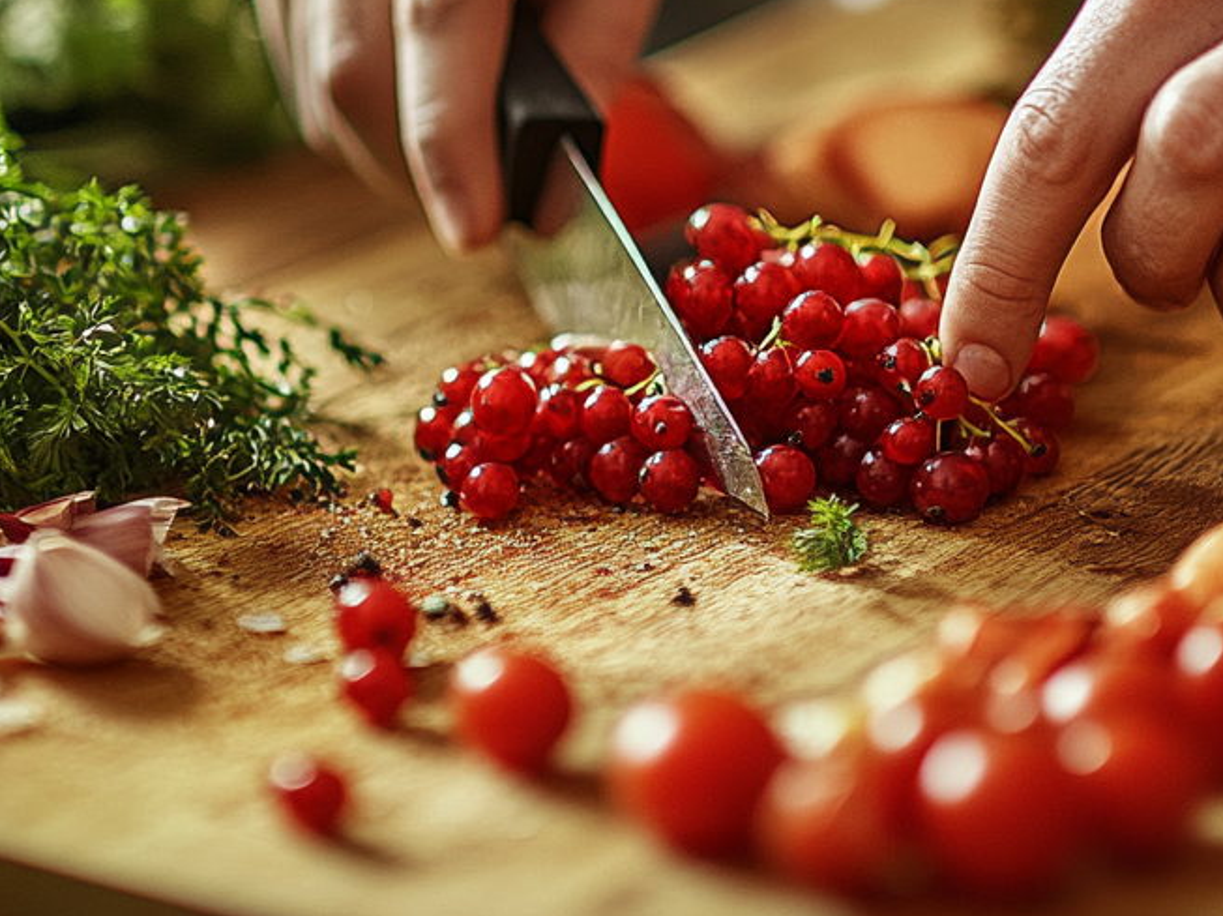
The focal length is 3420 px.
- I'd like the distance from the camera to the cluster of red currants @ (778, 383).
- It's about 59.1 centimeters away.
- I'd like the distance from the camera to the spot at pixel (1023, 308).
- It's about 57.4 centimeters away.
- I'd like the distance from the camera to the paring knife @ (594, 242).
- It's about 63.3 centimeters away.
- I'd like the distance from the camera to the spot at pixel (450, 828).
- It's about 49.7 centimeters away.
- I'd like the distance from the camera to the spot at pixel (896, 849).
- It's about 46.7 centimeters away.
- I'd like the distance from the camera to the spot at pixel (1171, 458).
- It's about 60.7 centimeters away.
